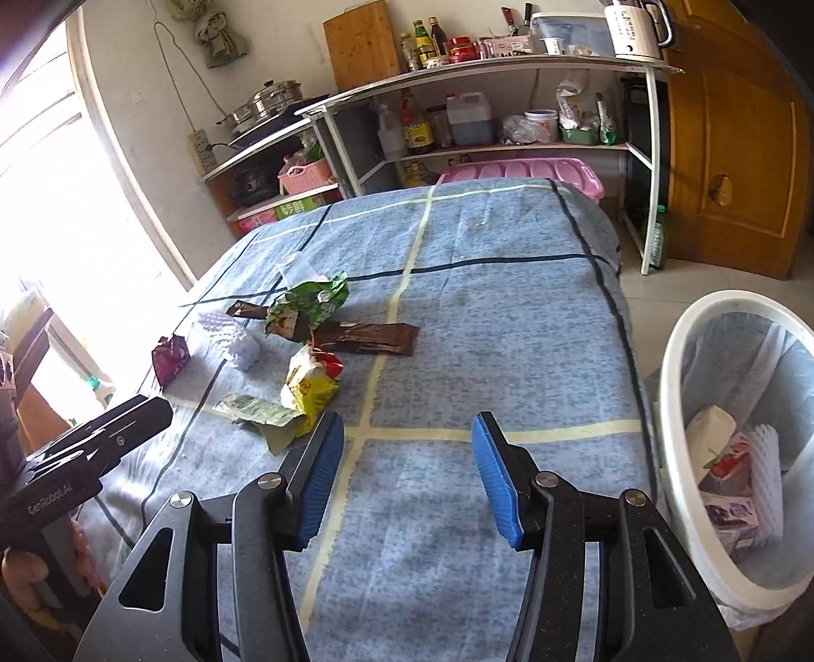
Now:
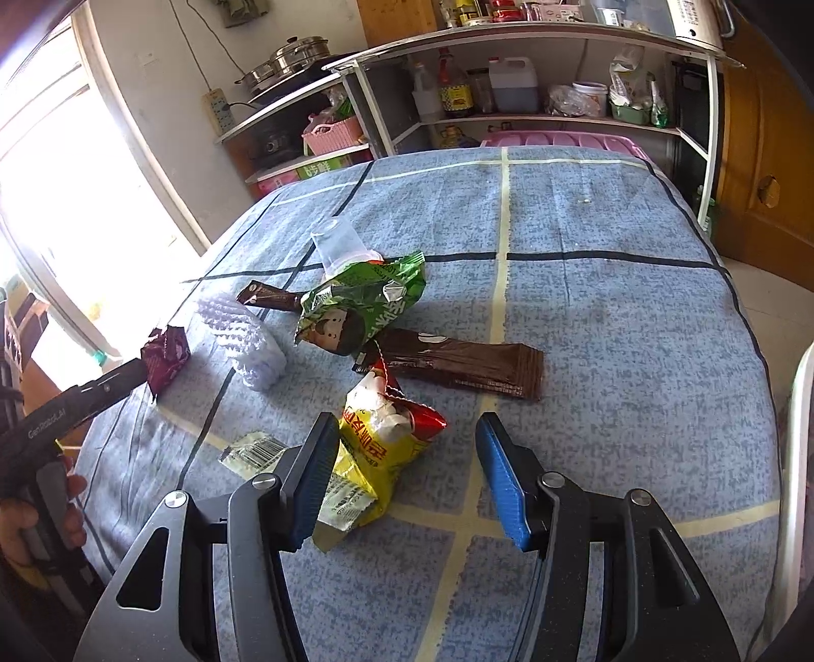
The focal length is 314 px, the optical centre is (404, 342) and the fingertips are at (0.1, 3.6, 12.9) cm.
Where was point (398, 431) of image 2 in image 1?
[317, 372]
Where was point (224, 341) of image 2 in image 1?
[218, 338]
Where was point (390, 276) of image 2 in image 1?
[325, 288]
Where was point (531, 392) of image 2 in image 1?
[407, 350]
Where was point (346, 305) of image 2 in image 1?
[296, 306]
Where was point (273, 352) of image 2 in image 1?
[251, 342]
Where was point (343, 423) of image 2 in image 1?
[289, 375]
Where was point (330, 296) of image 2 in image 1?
[284, 299]
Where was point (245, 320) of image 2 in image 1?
[233, 324]
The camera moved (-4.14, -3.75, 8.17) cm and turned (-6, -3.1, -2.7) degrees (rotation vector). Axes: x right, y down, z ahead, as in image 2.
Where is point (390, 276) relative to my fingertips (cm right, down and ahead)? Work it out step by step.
Match in image 1: (325, 288)
Lens distortion: too large to triangulate
Depth ≈ 16.0 cm
Right of the camera = (x − centre x) × depth ÷ focal length = (390 − 404) × 16.0 ÷ 314 = -0.7 cm
Down from the camera = (y − centre y) × depth ÷ focal length = (276 − 342) × 16.0 ÷ 314 = -3.4 cm
From the fingertips = (right, down, depth) − fingertips = (-0.7, -3.4, 16.0) − (0.1, 3.6, 12.9) = (-0.8, -7.0, 3.1) cm
Between the fingers? no
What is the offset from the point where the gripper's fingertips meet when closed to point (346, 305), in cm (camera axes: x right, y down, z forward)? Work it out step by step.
Match in image 1: (296, 306)
Lens distortion: small
Without the rotation = (296, 306) rotated by (6, 3.1, 2.7) degrees = (315, 268)
Parallax in y = 268 − 305 = -37 px
Pixels from centre = 268 − 342 = -74 px
Depth = (focal length × move down − pixels from centre × move ahead) ÷ parallax = (314 × (-3.75) − (-74) × 8.17) ÷ (-37) = (-1177.5 − (-604.58)) ÷ (-37) = -572.92 ÷ (-37) = 15.5 cm
Right of the camera = (x − centre x) × depth ÷ focal length = (346 − 404) × 15.5 ÷ 314 = -2.9 cm
Down from the camera = (y − centre y) × depth ÷ focal length = (305 − 342) × 15.5 ÷ 314 = -1.8 cm
From the fingertips = (right, down, depth) − fingertips = (-2.9, -1.8, 15.5) − (0.1, 3.6, 12.9) = (-3.0, -5.4, 2.6) cm
Between the fingers? no
